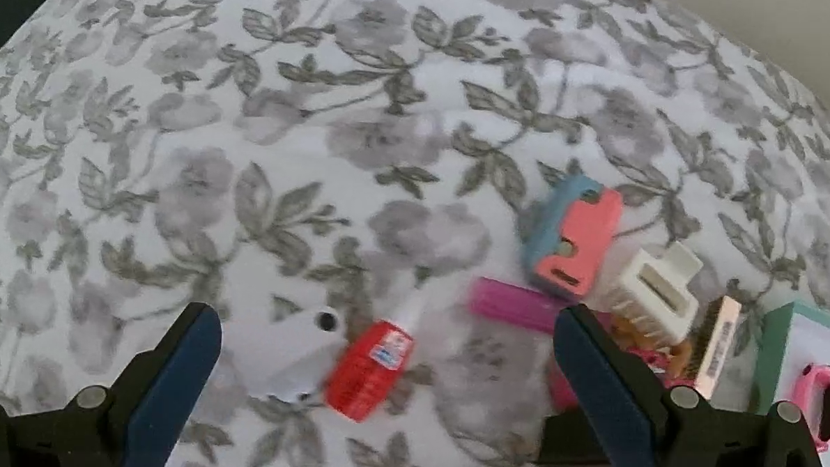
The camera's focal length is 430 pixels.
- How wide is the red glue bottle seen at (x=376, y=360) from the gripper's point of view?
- 2.8 cm
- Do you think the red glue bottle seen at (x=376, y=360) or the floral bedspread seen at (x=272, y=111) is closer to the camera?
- the red glue bottle
